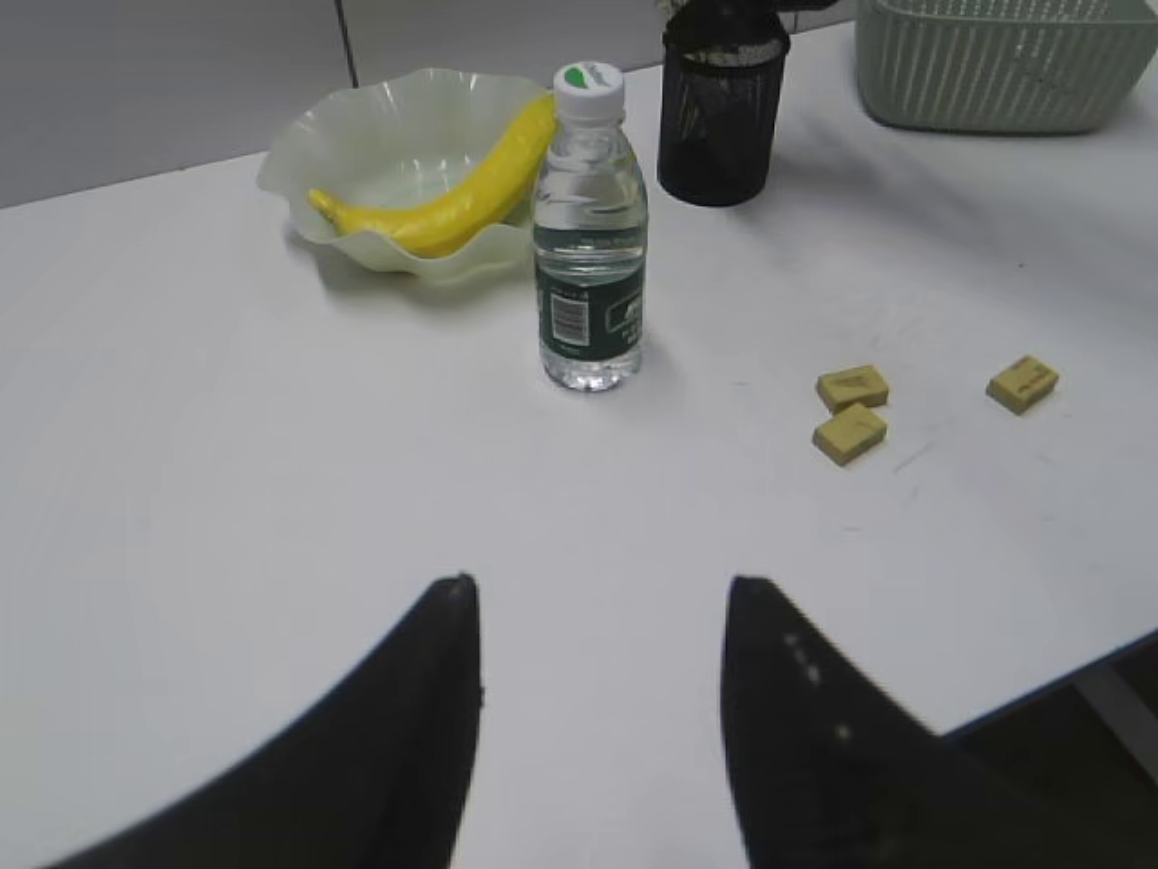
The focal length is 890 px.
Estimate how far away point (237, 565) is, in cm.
41.7
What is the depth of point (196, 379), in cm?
50.4
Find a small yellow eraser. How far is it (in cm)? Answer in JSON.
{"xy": [854, 429], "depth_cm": 45.7}
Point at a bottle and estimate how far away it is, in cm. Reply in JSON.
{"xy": [588, 218], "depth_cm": 41.6}
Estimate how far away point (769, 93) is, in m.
0.57
